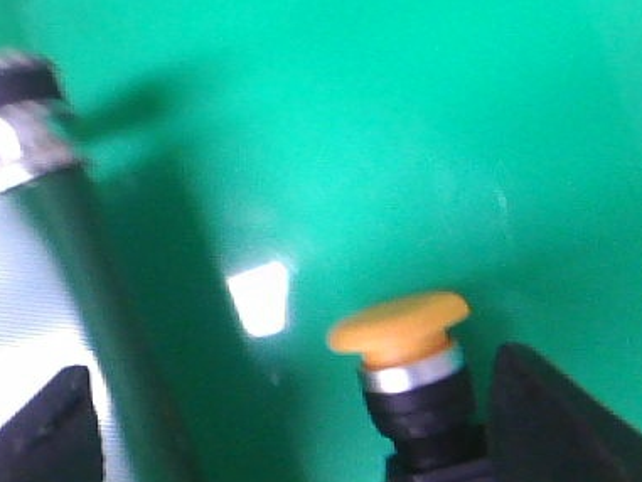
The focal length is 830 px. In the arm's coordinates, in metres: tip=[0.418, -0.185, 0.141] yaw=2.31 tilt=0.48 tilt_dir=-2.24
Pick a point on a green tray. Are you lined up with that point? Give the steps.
Green tray: at (497, 56)
Where the gripper would land: (339, 350)
Error right in the picture ≈ 0.048 m
Error up in the picture ≈ 0.084 m
Picture right, in the arm's axes = (cos(yaw), sin(yaw)) = (cos(2.31), sin(2.31)) = (-0.674, 0.739)
Picture up, in the arm's axes = (-sin(yaw), cos(yaw)) = (-0.739, -0.674)
Move = error right · picture right + error up · picture up = 0.048 · (-0.674, 0.739) + 0.084 · (-0.739, -0.674) = (-0.094, -0.021) m
Target = tip + move = (0.418, -0.185) + (-0.094, -0.021) = (0.324, -0.206) m
Distance to move = √((-0.094)² + (-0.021)²) = 0.096 m
Lined up (within 0.02 m)? 0.096 ≥ 0.02, so no
